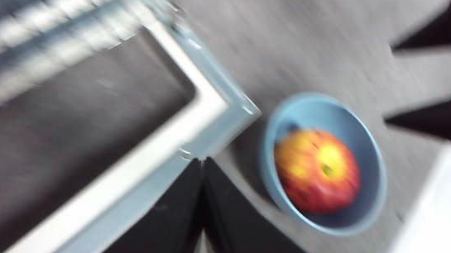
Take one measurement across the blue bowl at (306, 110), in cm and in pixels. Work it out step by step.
Physical size ~ 12.2 cm
Edge pixels: (266, 130), (384, 198)
Size in pixels = sqrt((384 - 266)**2 + (198 - 130)**2) = 136 px
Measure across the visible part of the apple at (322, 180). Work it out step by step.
Physical size ~ 7.5 cm
Edge pixels: (301, 129), (334, 210)
Size in pixels = sqrt((334 - 301)**2 + (210 - 129)**2) = 87 px
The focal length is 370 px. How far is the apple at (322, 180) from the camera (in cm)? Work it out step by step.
Depth = focal length * physical size / size in pixels = 370 * 7.5 / 87 = 31.9 cm
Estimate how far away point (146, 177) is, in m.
0.287
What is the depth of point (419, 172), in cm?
44.6
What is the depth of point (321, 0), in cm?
50.0
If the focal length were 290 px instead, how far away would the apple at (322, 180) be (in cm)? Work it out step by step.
Depth = focal length * physical size / size in pixels = 290 * 7.5 / 87 = 25.0 cm
